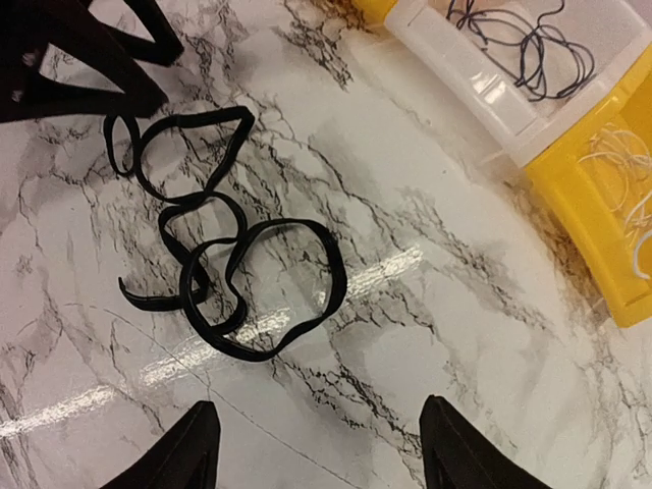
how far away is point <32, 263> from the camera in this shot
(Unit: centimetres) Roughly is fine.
~17 cm
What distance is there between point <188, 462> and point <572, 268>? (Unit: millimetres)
~231 mm
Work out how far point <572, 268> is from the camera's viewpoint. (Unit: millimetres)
~186 mm
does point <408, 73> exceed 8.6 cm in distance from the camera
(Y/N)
Y
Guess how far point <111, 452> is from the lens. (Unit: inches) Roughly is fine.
~6 in
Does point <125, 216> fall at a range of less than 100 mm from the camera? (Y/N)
N
